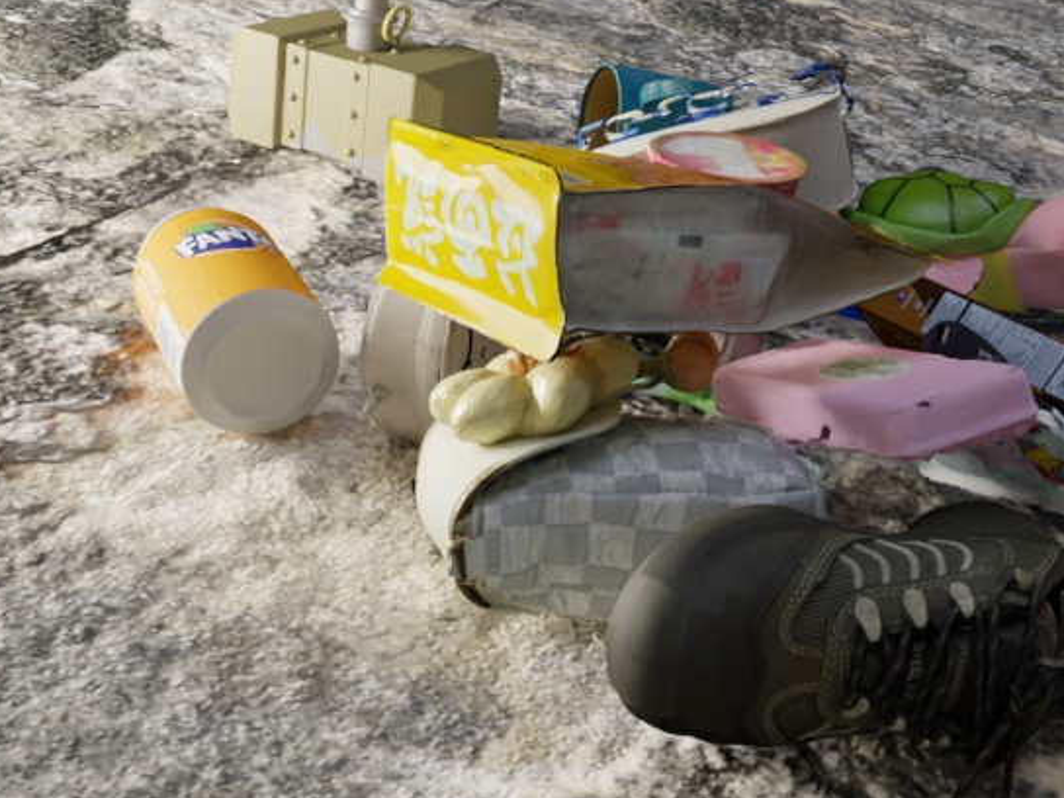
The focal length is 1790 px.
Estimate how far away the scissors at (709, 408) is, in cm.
98.4
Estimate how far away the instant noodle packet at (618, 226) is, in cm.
82.5
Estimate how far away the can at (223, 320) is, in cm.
92.8
